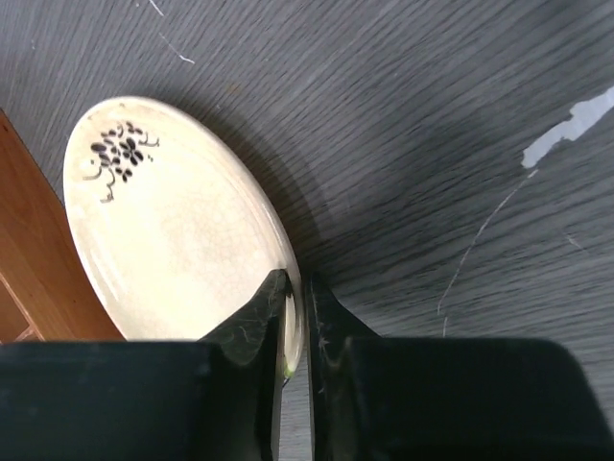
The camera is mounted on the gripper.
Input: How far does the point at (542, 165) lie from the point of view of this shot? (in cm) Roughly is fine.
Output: 10 centimeters.
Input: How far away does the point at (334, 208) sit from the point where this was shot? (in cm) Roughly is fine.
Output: 13 centimeters.
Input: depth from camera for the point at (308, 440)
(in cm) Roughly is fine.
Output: 19 centimeters.
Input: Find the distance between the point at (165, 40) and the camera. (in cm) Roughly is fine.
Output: 15 centimeters.
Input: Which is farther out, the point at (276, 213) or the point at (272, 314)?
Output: The point at (276, 213).
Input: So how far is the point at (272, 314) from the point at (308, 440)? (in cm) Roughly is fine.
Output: 13 centimeters.
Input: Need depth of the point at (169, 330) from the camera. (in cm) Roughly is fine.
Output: 21 centimeters.
